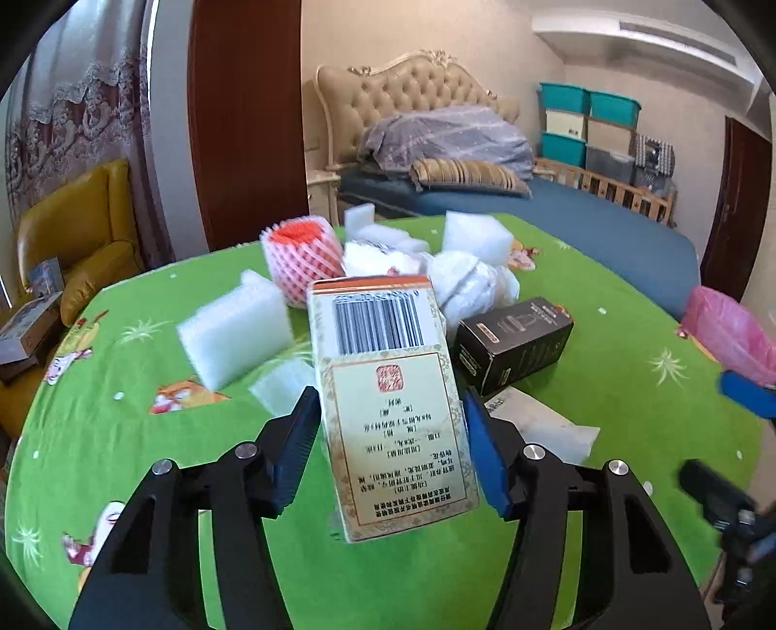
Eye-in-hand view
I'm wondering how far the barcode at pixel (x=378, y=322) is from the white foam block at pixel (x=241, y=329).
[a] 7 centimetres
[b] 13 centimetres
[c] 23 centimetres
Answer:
[b]
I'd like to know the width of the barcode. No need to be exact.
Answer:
2 centimetres
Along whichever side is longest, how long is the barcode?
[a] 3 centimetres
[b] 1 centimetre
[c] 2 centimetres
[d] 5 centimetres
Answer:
[a]
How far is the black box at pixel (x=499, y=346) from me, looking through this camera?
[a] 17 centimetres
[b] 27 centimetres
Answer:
[a]
